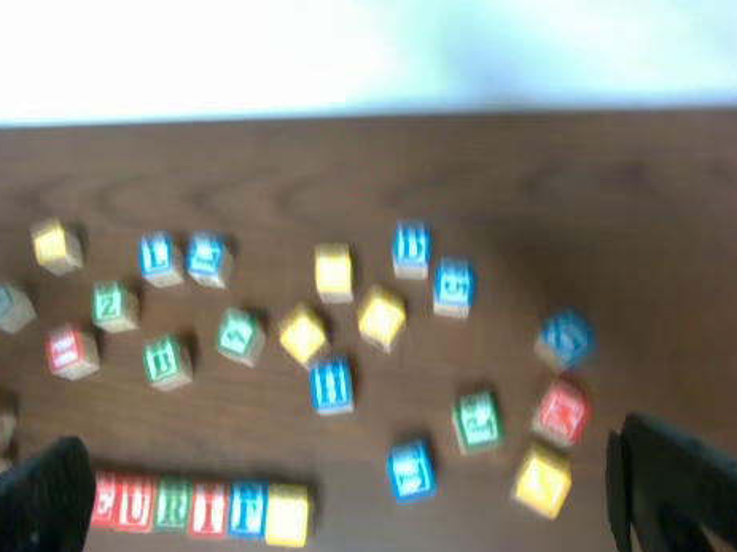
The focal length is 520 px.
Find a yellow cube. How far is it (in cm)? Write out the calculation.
Pixel: (542, 487)
Edges: (519, 470), (567, 491)
Apparent size = √((567 - 519)² + (491 - 470)²) = 52 px
Actual size ≈ 3.5 cm
Depth = focal length · actual size / apparent size = 520 · 3.5 / 52 = 35.0 cm
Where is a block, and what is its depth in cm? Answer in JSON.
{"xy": [7, 307], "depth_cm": 48.3}
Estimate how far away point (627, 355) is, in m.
0.418
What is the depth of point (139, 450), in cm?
44.6
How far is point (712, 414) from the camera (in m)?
0.393
